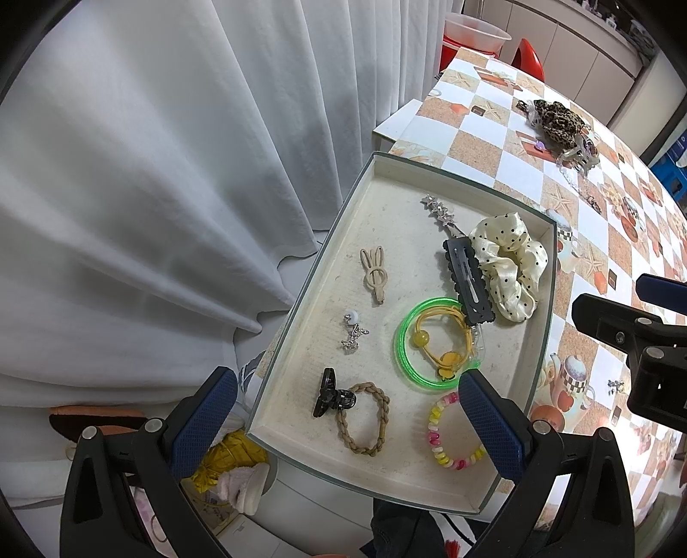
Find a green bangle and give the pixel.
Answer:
[408, 365]

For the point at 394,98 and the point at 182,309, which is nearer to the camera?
the point at 182,309

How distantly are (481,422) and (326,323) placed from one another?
0.170 m

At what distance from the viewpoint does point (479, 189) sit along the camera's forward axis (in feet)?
0.746

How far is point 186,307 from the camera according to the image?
1.539ft

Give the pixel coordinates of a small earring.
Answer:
(616, 386)

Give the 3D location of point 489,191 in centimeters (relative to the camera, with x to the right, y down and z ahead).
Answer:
(14.4, -10.1, 22.4)

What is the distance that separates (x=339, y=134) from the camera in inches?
22.69

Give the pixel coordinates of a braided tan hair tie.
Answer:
(365, 416)

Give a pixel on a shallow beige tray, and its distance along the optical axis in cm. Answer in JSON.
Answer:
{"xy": [389, 172], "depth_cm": 26.1}

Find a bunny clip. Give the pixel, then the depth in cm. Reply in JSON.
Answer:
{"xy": [374, 273], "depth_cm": 23.9}

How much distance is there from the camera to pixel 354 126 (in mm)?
579

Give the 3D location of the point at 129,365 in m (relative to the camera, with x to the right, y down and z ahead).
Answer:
(-0.404, 0.136, 0.359)

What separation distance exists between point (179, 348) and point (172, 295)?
0.179m

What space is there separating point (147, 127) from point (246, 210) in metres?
0.331

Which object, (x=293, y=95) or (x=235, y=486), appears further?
(x=235, y=486)

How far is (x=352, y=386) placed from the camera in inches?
8.32

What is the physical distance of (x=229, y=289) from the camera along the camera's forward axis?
561mm

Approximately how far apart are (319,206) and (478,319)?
629mm

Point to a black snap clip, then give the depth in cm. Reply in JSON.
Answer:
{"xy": [468, 279], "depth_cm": 21.1}

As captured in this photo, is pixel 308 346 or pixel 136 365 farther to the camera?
pixel 136 365

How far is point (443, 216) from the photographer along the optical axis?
247 mm

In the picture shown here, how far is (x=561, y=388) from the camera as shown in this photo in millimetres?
192
